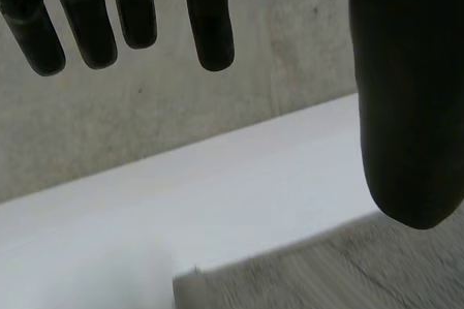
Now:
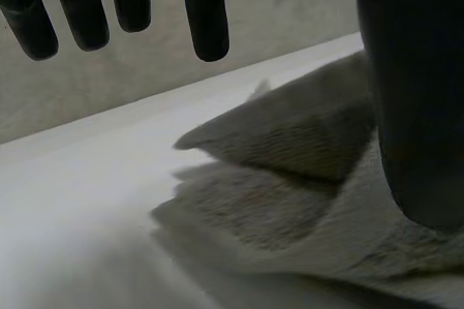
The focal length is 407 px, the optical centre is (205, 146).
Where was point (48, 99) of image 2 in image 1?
[235, 102]
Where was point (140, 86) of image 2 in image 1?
[318, 90]
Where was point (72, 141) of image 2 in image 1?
[270, 144]
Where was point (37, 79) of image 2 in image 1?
[228, 82]
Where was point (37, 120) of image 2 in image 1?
[225, 121]
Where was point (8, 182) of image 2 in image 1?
[227, 182]
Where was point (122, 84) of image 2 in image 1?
[302, 88]
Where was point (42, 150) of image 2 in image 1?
[243, 152]
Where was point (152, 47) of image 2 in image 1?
[333, 51]
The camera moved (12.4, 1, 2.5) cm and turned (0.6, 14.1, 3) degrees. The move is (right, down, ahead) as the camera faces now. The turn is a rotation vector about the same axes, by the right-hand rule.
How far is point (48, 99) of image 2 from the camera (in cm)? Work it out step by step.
Same point in image 1: (235, 102)
Lens distortion: small
Without the rotation = (235, 102) rotated by (-0.6, -14.1, -3) degrees = (132, 107)
Parallax in x = 132 − 48 = 84 px
Pixels from centre = 132 − 205 = -73 px
Depth = (focal length × move right − pixels from centre × move ahead) / parallax = (407 × 12.4 − (-73) × 2.5) / 84 = (5046.8 − (-182.5)) / 84 = 5229.3 / 84 = 62.3 cm
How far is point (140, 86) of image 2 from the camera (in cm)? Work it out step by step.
Same point in image 1: (318, 90)
Lens distortion: small
Without the rotation = (318, 90) rotated by (-0.6, -14.1, -3) degrees = (212, 93)
Parallax in x = 212 − 140 = 72 px
Pixels from centre = 212 − 205 = 7 px
Depth = (focal length × move right − pixels from centre × move ahead) / parallax = (407 × 12.4 − 7 × 2.5) / 72 = (5046.8 − 17.5) / 72 = 5029.3 / 72 = 69.9 cm
